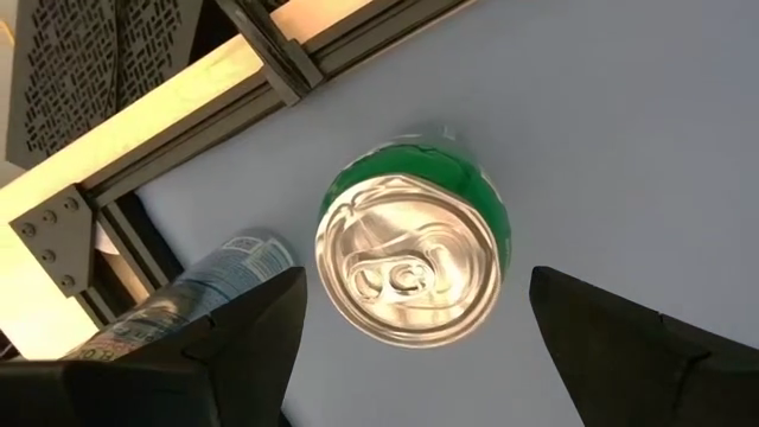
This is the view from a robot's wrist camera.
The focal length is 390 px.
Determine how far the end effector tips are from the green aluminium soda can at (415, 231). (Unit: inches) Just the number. 0.7
